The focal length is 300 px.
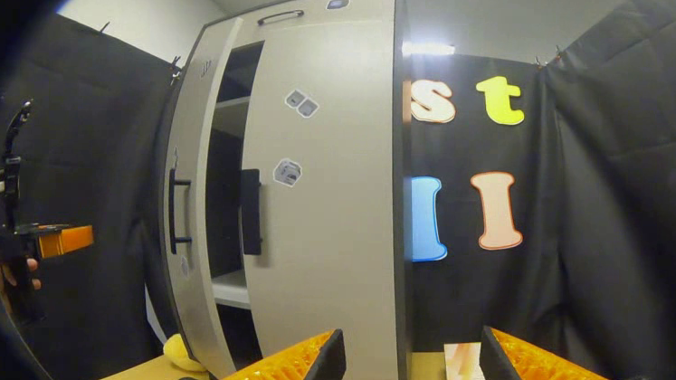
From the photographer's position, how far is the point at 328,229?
0.437 metres

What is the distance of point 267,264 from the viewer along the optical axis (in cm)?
45.3

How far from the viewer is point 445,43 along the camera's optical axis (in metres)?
1.129

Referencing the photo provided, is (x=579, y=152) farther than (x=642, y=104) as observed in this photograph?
Yes

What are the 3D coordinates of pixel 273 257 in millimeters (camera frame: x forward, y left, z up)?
(451, 108, -120)

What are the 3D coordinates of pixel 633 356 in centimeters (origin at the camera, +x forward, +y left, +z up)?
(32.4, -75.3, -51.4)

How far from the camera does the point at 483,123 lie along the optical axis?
95.3 centimetres

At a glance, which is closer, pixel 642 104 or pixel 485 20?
pixel 642 104

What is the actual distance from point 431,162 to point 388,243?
59.2cm

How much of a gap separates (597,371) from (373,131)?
103.0cm

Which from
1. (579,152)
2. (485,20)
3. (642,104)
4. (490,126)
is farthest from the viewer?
(485,20)

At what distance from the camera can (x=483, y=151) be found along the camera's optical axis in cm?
92.5

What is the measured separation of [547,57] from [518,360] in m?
1.509

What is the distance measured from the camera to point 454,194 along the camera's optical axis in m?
0.896

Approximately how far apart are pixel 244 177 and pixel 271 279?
19.0 centimetres

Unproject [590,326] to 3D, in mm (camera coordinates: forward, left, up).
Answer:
(552, -774, -495)

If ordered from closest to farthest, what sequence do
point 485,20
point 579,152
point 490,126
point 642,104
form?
point 642,104 → point 579,152 → point 490,126 → point 485,20

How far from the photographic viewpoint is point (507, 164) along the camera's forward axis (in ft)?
2.974

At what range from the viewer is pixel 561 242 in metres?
0.798

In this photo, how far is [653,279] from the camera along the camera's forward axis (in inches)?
13.82

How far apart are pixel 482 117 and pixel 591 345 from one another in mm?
1024

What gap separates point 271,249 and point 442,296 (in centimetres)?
66.2

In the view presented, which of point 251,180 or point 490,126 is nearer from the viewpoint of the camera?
point 251,180
